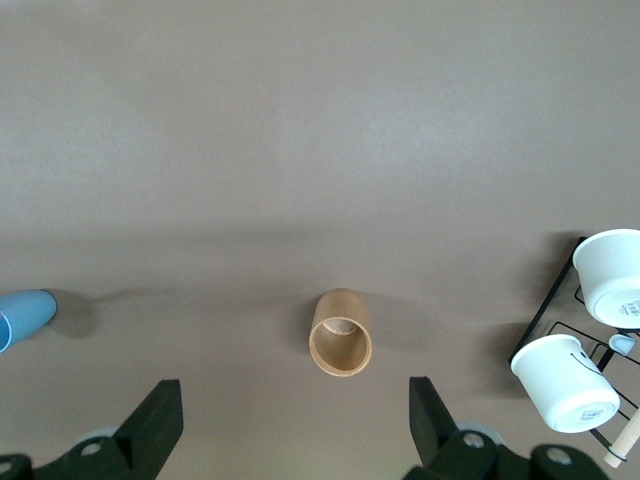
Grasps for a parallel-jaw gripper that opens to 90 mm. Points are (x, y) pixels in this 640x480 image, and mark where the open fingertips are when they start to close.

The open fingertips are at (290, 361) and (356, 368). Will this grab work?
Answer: No

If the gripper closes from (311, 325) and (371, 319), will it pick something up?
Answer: Yes

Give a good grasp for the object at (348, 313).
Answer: [[310, 323], [372, 325]]

